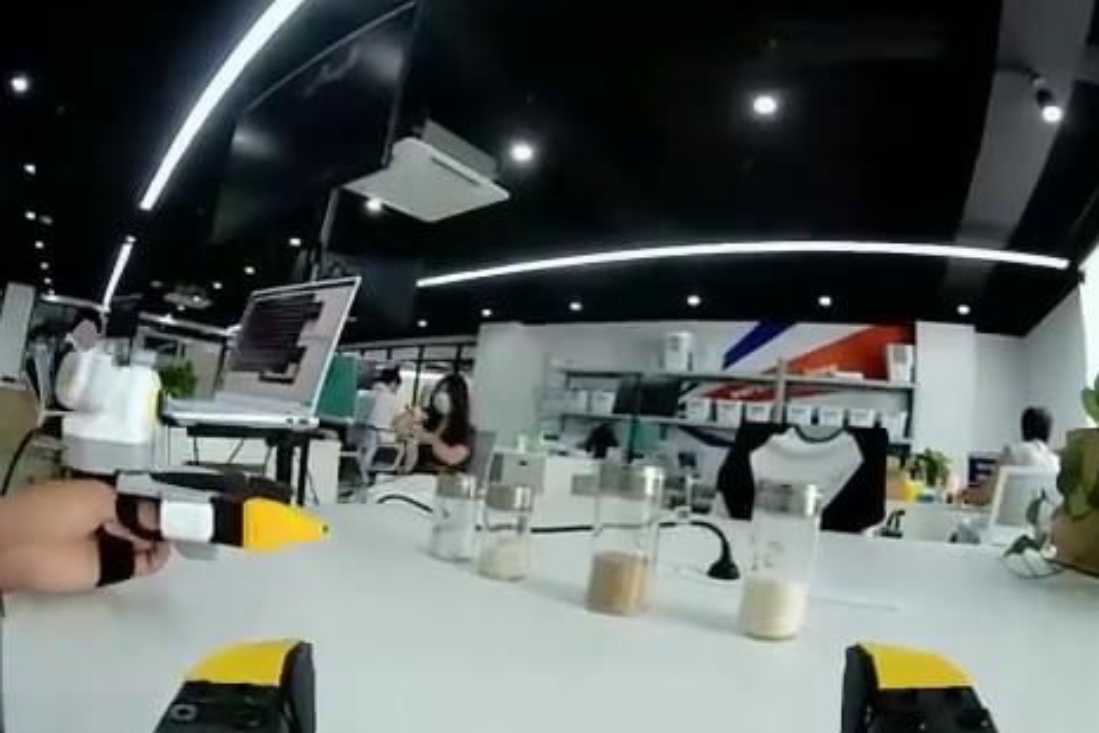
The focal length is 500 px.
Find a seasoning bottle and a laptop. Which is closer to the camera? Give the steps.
Seasoning bottle: at (627, 504), depth ≈ 38.2 cm
Laptop: at (287, 339), depth ≈ 74.7 cm
Comparison: 38.2 < 74.7
Answer: seasoning bottle
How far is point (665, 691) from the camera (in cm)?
24.8
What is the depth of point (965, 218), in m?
2.742
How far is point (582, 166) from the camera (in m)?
3.363
